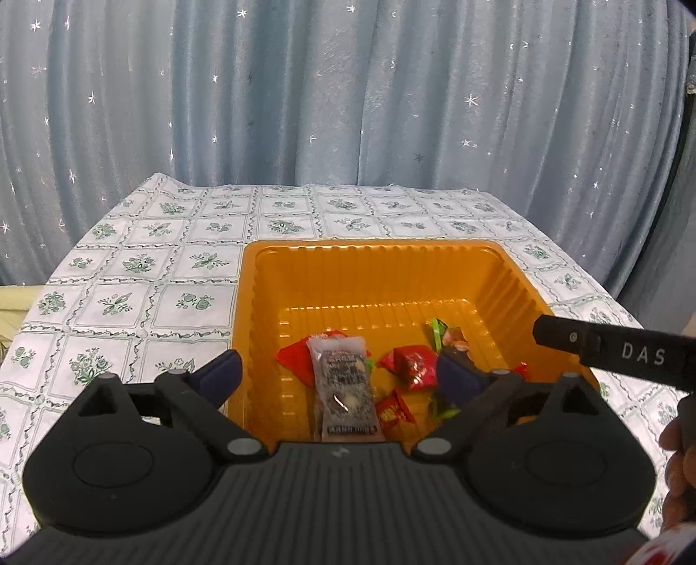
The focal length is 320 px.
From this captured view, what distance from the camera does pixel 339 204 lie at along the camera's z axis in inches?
22.05

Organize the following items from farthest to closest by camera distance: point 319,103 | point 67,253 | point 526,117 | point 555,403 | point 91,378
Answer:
point 526,117
point 67,253
point 319,103
point 91,378
point 555,403

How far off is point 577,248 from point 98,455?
1407 mm

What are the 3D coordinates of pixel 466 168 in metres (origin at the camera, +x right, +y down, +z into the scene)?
(0.299, -0.249, 0.695)

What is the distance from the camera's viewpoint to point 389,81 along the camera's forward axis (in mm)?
563

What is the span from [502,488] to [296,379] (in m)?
0.228

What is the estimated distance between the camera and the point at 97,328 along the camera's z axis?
0.266 metres

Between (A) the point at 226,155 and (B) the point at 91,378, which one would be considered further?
(A) the point at 226,155

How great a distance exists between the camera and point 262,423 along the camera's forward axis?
0.599ft

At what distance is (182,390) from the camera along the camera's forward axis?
8.0 cm

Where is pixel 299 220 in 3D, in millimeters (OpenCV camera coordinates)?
(-61, -84, 495)

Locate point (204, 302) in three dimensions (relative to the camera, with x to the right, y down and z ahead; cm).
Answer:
(-13.9, 2.9, 31.5)

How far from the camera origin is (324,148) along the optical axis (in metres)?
0.613

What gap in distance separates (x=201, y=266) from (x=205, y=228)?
0.100m

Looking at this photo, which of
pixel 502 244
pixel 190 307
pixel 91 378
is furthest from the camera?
pixel 502 244

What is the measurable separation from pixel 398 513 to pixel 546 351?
0.884 ft

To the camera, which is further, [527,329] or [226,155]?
[226,155]

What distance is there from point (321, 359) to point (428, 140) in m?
0.627

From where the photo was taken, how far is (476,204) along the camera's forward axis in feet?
2.053

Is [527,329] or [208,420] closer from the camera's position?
[208,420]

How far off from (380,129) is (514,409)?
65.0 centimetres

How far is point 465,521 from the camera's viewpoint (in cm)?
3.8

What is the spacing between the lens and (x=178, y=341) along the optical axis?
0.899ft
